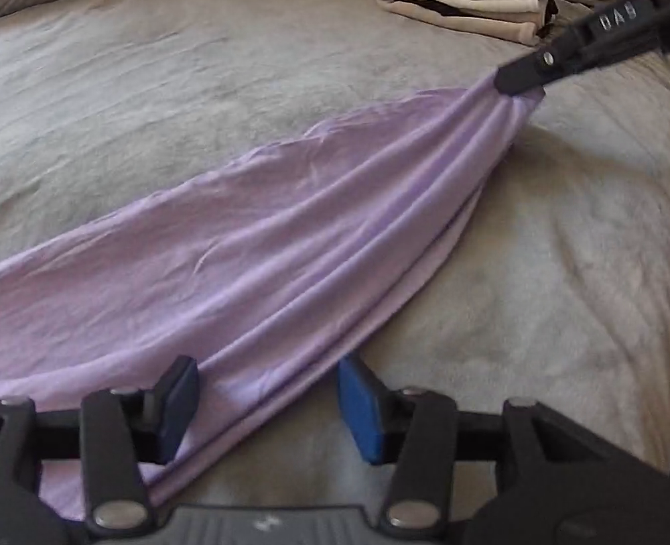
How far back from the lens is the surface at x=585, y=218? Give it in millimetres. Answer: about 228 millimetres
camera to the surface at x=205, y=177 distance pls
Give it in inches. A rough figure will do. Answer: about 9 inches
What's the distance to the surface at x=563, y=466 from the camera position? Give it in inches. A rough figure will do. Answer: about 3 inches
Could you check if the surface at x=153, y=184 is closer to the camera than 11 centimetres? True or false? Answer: false
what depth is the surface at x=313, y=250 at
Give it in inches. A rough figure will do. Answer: about 8 inches
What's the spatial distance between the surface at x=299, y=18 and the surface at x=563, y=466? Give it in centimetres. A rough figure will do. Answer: about 51 centimetres
